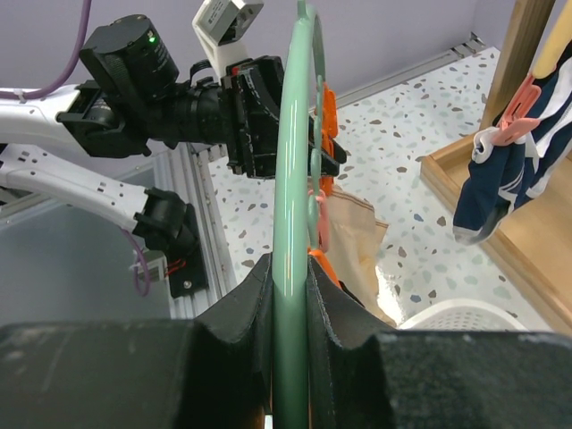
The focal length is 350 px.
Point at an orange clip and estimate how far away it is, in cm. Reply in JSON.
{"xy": [515, 125], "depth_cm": 25.4}
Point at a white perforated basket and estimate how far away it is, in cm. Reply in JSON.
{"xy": [451, 315], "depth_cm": 44.8}
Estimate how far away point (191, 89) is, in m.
0.336
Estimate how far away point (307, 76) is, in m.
0.148
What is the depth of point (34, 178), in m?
0.490
